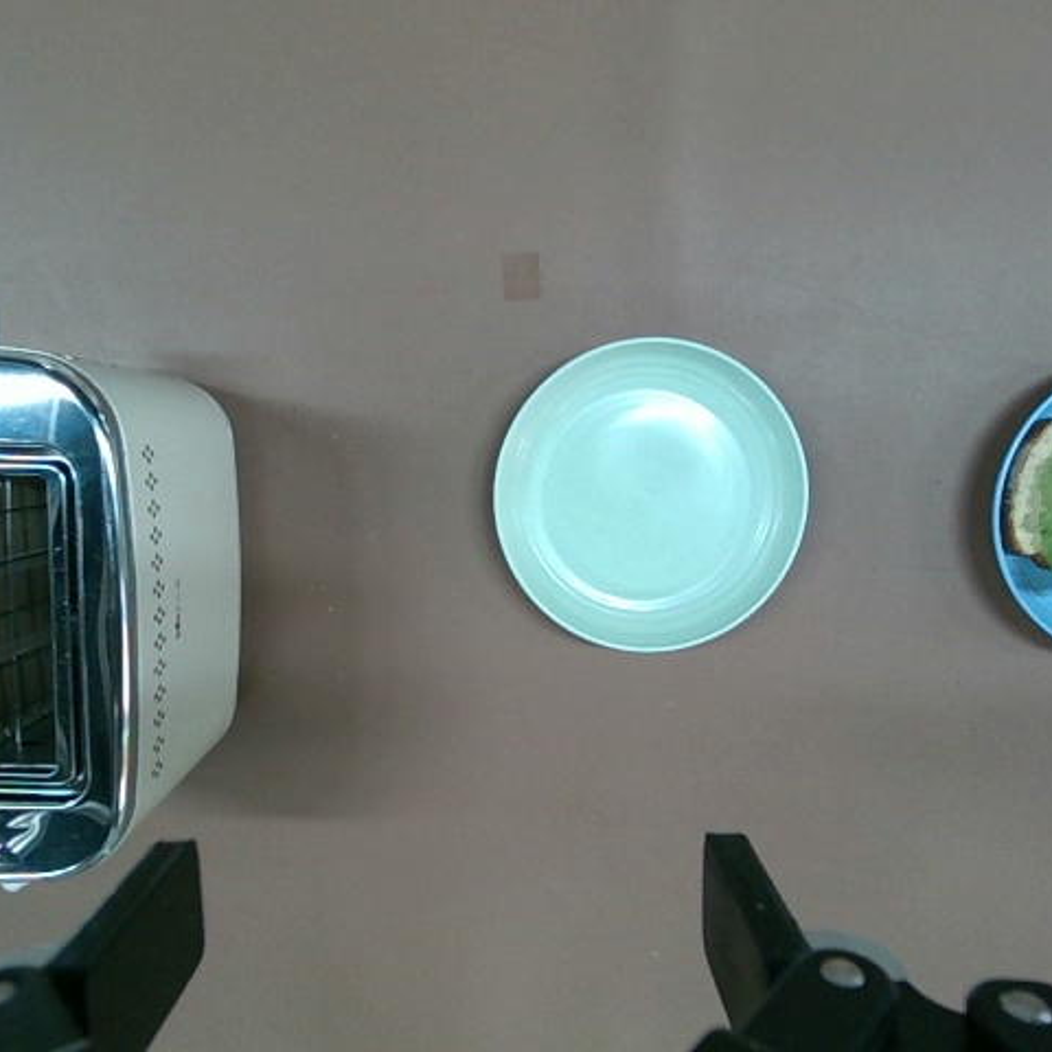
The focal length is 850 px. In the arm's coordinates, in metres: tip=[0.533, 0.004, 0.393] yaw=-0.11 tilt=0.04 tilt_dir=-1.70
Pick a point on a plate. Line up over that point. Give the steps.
Plate: pixel (652, 492)
Spot straight below the gripper: (496, 554)
Gap right in the image ≈ 0.102 m
Gap up in the image ≈ 0.039 m
Image right, in the arm's axes = (cos(yaw), sin(yaw)) = (cos(-0.11), sin(-0.11)) = (0.994, -0.110)
Image up, in the arm's axes = (-sin(yaw), cos(yaw)) = (0.110, 0.994)
Move = gap right × image right + gap up × image up = 0.102 × (0.994, -0.110) + 0.039 × (0.110, 0.994) = (0.106, 0.028) m
Goal = tip + move = (0.533, 0.004) + (0.106, 0.028) = (0.639, 0.032) m
Distance to move = √(0.106² + 0.028²) = 0.110 m
Lined up already (within 0.02 m)? 0.110 ≥ 0.02, so no
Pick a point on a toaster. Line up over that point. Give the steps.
Toaster: pixel (77, 481)
Spot straight below the gripper: (496, 554)
Gap right in the image ≈ -0.181 m
Gap up in the image ≈ 0.063 m
Image right, in the arm's axes = (cos(yaw), sin(yaw)) = (cos(-0.11), sin(-0.11)) = (0.994, -0.110)
Image up, in the arm's axes = (-sin(yaw), cos(yaw)) = (0.110, 0.994)
Move = gap right × image right + gap up × image up = -0.181 × (0.994, -0.110) + 0.063 × (0.110, 0.994) = (-0.173, 0.083) m
Goal = tip + move = (0.533, 0.004) + (-0.173, 0.083) = (0.360, 0.087) m
Distance to move = √((-0.173)² + 0.083²) = 0.192 m
Lined up already (within 0.02 m)? 0.192 ≥ 0.02, so no
